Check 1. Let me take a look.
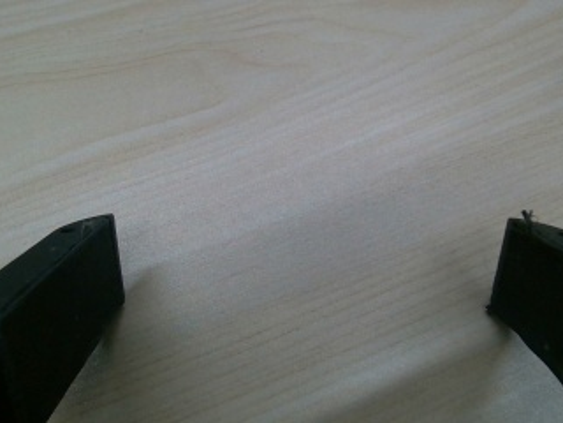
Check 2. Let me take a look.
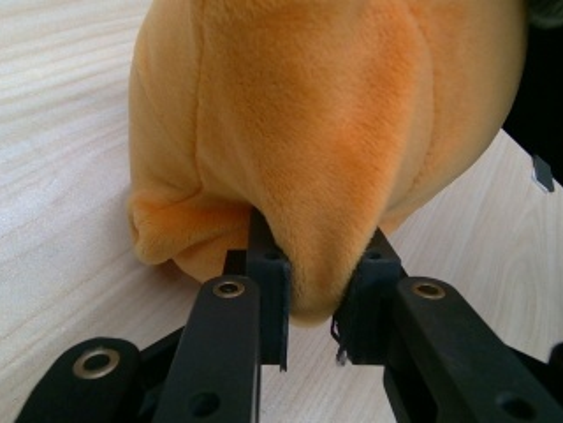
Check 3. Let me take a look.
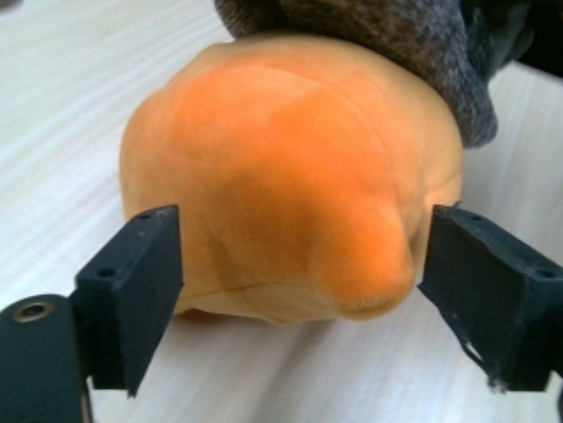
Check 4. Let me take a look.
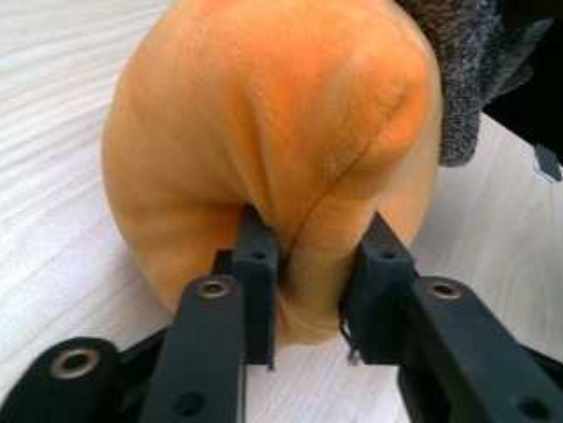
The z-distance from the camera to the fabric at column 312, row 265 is 8 centimeters.
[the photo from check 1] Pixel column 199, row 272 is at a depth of 10 centimeters.
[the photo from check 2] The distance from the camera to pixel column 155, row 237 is 10 centimeters.
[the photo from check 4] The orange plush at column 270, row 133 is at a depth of 7 centimeters.
